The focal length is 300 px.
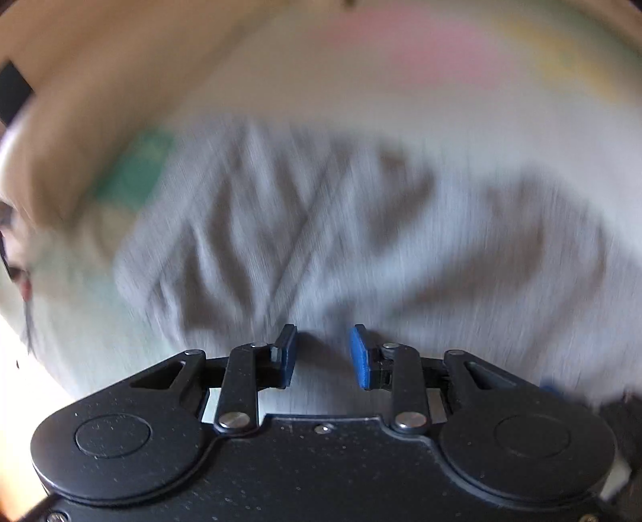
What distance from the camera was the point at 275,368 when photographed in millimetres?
104

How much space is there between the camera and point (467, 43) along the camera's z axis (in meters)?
0.33

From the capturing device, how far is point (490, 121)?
0.26m

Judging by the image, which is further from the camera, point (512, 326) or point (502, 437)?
point (512, 326)

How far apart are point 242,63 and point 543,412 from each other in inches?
16.73

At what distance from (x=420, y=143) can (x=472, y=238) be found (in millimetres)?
102

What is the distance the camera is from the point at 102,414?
52mm

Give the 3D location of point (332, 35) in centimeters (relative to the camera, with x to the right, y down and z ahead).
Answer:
(1.2, -33.1, 33.2)

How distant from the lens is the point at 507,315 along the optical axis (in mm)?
164

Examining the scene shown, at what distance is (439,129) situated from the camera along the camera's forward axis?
0.24 meters

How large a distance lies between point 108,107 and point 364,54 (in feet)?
1.00

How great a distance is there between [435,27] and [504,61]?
4.96 inches

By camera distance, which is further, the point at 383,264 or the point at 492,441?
the point at 383,264

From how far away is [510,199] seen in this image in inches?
7.23

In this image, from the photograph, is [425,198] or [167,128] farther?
[167,128]

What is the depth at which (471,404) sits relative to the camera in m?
0.06

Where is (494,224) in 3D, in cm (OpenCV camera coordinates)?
(11.3, -2.9, 17.6)

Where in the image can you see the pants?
(321, 225)
